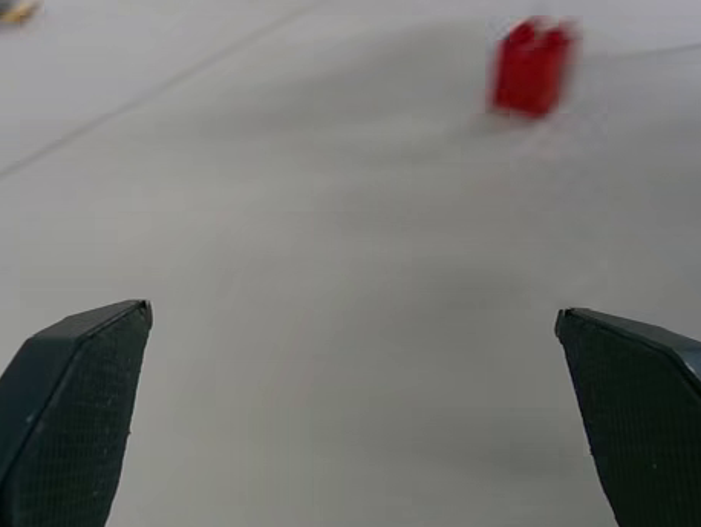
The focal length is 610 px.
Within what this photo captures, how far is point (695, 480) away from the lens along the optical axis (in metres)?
0.068

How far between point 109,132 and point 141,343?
0.924 ft

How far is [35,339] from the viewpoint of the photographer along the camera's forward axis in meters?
0.072

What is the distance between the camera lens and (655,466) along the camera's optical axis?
75 mm

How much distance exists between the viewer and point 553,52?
0.977ft

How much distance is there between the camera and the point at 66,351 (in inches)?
2.72

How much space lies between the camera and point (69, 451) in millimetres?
66

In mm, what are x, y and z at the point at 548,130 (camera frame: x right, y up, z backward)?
(97, 65, -305)

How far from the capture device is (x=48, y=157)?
32.8 cm

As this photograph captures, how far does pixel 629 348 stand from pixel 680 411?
0.012 metres

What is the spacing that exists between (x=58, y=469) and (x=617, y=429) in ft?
0.238

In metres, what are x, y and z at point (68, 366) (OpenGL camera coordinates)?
(-0.032, -0.012, -0.067)

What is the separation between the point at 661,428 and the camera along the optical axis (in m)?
0.075

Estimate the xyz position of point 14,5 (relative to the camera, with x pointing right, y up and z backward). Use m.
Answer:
(-0.307, 0.237, -0.538)

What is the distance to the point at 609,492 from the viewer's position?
0.280ft
